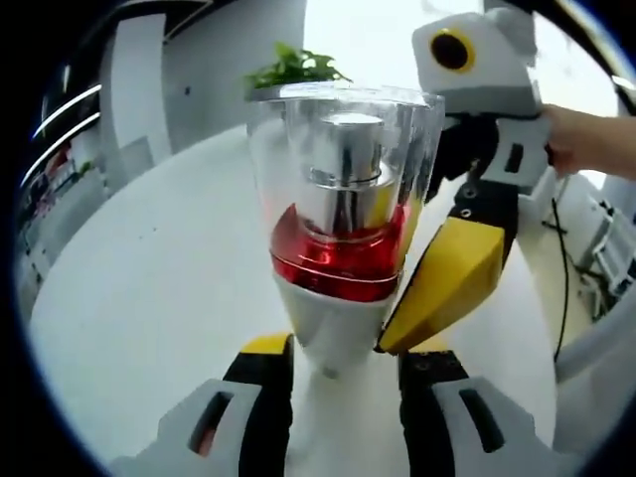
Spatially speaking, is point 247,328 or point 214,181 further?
point 214,181

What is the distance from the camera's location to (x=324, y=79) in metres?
0.56

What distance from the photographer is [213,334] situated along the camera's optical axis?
0.507 feet

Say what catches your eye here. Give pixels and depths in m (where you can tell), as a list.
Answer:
- green plant (293, 68): 0.514 m
- white desk (149, 298)
- bottle (338, 224)

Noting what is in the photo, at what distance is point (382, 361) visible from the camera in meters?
0.15

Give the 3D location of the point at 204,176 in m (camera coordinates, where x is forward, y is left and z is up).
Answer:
(0.426, 0.331, 0.168)

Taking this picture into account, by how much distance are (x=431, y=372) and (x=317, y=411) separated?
9.9cm

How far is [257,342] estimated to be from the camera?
0.09 meters

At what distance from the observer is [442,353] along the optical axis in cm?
7.9

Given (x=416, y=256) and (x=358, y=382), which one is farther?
(x=416, y=256)

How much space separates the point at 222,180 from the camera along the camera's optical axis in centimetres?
39.7

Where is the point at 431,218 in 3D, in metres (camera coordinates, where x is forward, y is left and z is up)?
(0.298, -0.143, 0.040)

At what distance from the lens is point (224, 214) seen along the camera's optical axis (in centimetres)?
29.6

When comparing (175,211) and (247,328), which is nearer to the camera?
(247,328)

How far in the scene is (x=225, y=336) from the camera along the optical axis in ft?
0.51

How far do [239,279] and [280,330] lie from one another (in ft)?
0.25

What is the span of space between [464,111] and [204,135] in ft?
9.64

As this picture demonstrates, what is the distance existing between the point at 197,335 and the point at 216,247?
0.400 feet
